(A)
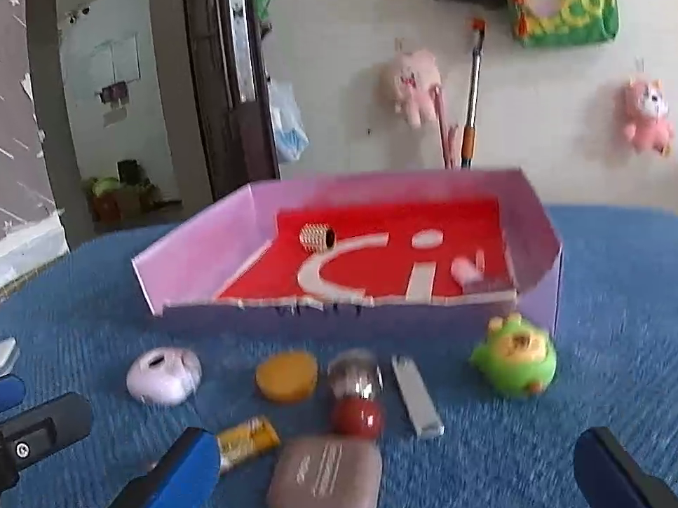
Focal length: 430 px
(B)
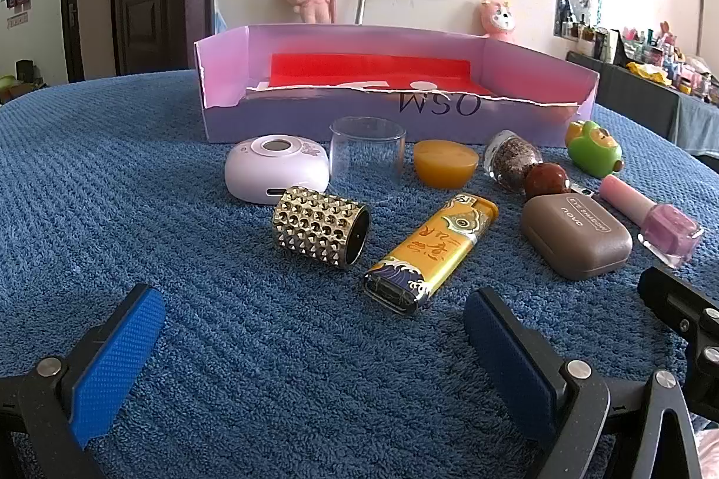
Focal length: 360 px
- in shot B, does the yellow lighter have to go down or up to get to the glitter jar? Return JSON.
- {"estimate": "up"}
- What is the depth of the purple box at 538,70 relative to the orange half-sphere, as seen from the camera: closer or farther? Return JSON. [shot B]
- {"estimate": "farther"}
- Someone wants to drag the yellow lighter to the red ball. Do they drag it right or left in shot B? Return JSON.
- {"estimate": "right"}
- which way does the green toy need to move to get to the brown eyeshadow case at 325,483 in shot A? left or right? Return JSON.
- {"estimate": "left"}
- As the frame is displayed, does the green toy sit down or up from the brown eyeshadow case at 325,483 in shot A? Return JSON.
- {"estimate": "up"}
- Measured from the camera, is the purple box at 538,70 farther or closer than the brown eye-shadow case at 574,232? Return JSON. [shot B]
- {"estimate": "farther"}
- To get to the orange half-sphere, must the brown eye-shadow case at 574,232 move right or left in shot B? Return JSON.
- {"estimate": "left"}
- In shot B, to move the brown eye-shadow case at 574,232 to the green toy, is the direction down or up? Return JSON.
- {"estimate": "up"}
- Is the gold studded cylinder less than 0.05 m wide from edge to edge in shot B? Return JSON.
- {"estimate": true}
